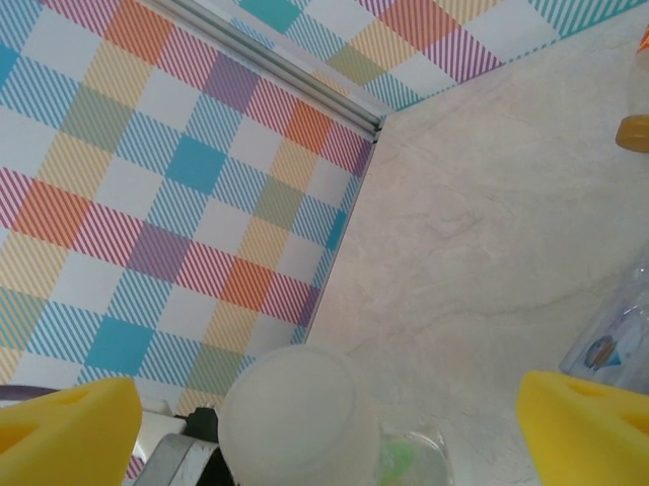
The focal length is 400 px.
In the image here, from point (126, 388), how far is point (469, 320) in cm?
41.4

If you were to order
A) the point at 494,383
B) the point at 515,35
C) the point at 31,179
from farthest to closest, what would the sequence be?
the point at 31,179 → the point at 515,35 → the point at 494,383

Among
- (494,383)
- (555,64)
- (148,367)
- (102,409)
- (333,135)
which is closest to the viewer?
(102,409)

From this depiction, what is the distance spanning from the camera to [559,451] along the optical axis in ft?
0.25

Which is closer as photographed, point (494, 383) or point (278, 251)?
point (494, 383)

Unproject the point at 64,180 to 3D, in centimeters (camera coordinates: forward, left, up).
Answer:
(64.1, 41.4, 10.3)

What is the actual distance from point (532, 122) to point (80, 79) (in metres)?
0.68

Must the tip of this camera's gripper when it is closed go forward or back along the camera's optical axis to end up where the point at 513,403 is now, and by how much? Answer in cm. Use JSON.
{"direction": "forward", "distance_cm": 27.1}

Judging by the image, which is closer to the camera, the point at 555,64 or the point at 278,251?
the point at 555,64

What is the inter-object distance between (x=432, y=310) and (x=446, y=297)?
1.01 inches

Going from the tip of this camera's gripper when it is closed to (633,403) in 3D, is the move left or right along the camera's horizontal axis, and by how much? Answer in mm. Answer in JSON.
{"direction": "right", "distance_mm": 55}

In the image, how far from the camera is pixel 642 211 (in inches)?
13.06

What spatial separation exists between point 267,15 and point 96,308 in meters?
0.57

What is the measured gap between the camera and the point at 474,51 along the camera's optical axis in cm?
57.2

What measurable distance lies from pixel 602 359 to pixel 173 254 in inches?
25.13

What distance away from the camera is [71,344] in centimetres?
65.1

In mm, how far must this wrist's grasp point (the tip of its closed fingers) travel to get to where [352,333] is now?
544

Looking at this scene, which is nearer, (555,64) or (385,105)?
(555,64)

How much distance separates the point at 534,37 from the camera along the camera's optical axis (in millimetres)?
511

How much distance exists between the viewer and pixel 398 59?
651mm

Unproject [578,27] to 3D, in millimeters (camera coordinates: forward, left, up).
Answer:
(474, -311, 261)

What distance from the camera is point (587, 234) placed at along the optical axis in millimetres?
363

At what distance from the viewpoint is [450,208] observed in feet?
1.76

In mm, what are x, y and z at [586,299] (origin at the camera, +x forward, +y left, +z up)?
(343, -232, -48)

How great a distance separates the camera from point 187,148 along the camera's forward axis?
0.72m

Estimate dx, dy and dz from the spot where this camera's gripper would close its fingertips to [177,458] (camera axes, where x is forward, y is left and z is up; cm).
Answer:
(5.3, 5.4, -4.4)

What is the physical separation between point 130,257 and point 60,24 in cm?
38.9
